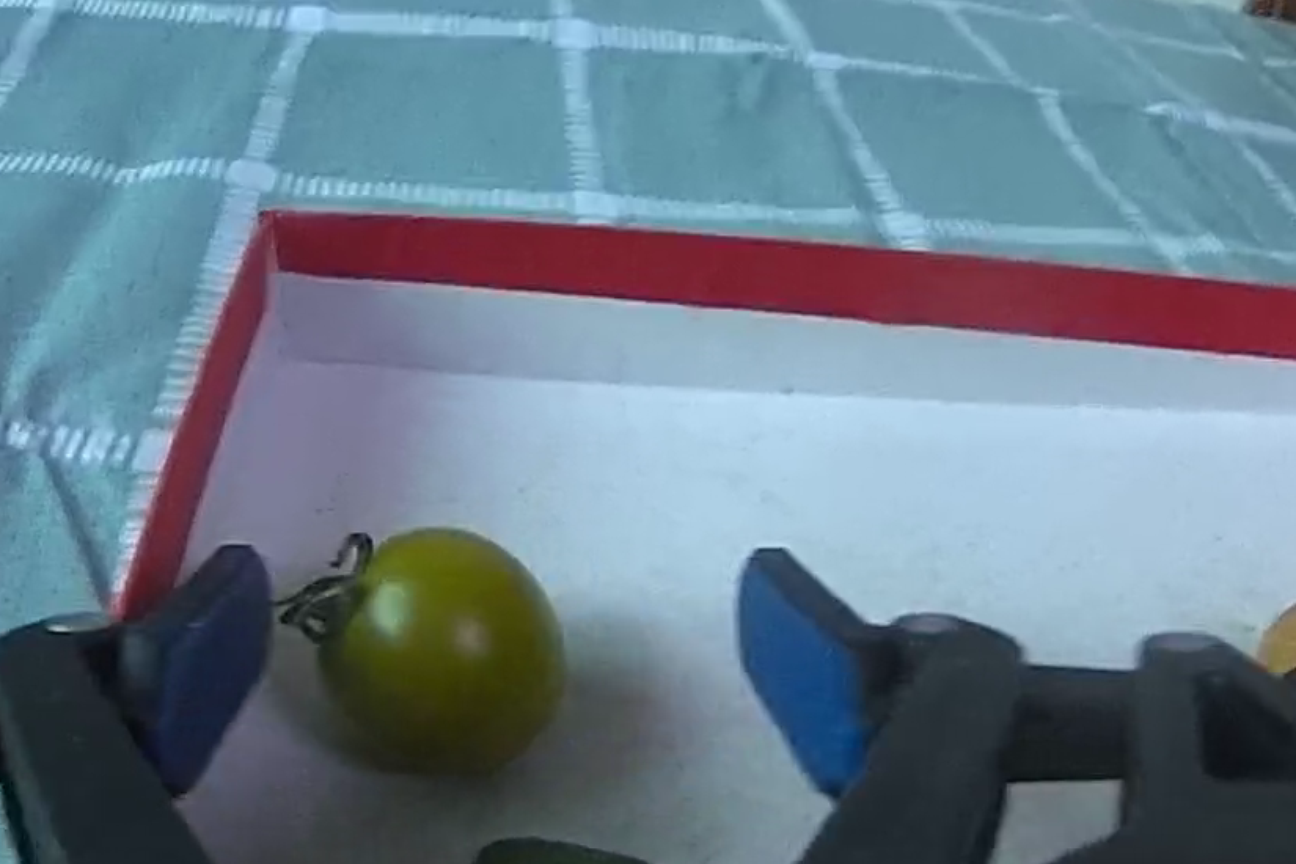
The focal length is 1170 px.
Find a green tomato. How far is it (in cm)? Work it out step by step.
Location: (446, 648)
Opposite edges: (348, 717), (541, 589)
Size in the image = √((541 − 348)² + (717 − 589)²) = 232 px
Real size ≈ 3.1 cm
Distance = focal length × real size ÷ size in the image = 1170 × 3.1 ÷ 232 = 15.6 cm
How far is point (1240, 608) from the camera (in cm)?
19.8
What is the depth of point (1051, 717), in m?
0.086
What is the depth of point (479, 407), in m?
0.232
